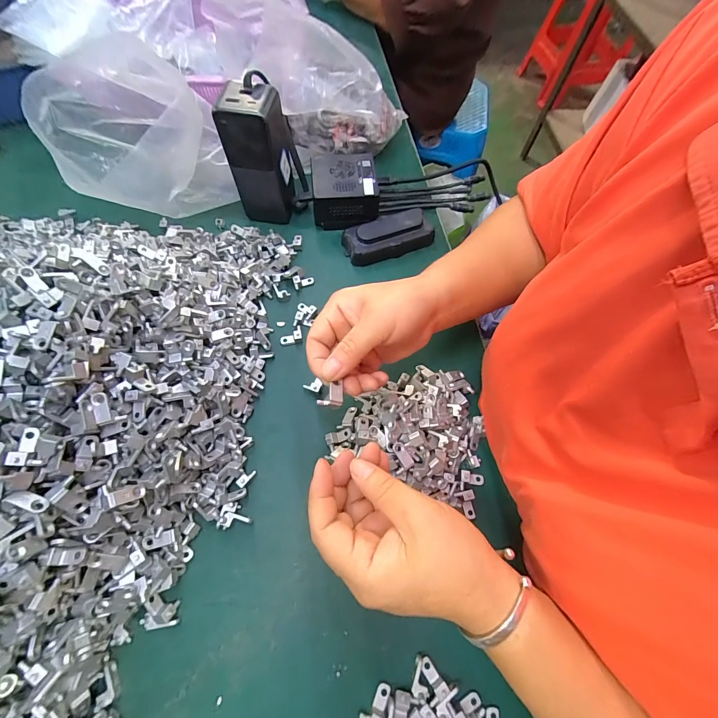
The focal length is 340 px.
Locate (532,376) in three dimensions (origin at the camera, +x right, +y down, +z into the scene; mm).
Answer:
(120, 12, 234)

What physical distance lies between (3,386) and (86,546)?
0.406 feet

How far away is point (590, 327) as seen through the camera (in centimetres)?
19.5

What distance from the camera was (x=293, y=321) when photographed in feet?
1.22

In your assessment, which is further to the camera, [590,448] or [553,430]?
[553,430]

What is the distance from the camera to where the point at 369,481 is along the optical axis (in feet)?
0.68

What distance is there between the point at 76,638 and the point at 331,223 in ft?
1.39

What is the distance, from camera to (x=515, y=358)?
24.6cm

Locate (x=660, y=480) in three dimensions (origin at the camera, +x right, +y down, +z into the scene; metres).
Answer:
(0.146, 0.059, 0.164)

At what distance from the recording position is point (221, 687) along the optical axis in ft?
0.79

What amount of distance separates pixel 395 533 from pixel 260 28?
0.58m

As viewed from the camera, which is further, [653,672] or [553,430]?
[553,430]

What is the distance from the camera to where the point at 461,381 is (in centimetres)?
33.6

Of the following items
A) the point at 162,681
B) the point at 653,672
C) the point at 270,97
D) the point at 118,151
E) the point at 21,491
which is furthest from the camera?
the point at 118,151

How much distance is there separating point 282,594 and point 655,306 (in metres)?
0.31

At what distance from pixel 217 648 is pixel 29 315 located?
28.5 cm

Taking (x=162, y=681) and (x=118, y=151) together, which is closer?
(x=162, y=681)

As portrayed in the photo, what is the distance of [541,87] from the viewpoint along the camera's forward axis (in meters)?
1.46

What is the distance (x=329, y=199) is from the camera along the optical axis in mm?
385

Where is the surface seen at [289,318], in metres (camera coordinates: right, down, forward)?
(-0.076, -0.044, 0.374)

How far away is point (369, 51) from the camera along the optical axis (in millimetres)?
538

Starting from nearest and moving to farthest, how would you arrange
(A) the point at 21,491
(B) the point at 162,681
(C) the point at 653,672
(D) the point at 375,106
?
(C) the point at 653,672
(A) the point at 21,491
(B) the point at 162,681
(D) the point at 375,106

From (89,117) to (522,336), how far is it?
0.48 metres
